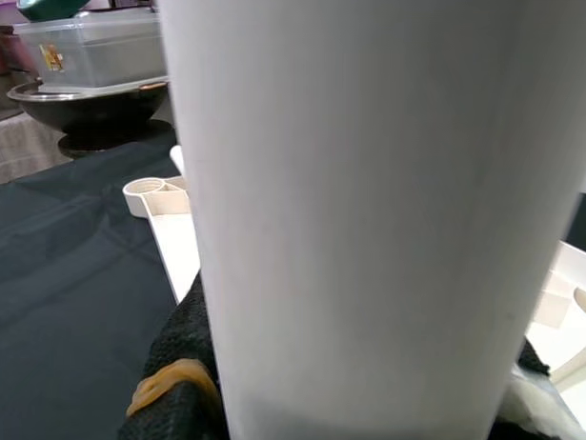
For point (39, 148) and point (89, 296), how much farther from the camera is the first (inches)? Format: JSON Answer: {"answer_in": 26.6}
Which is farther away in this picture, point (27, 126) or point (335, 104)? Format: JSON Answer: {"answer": "point (27, 126)"}
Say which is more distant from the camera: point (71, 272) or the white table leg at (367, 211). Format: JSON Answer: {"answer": "point (71, 272)"}
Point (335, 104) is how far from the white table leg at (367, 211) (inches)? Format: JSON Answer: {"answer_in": 0.5}
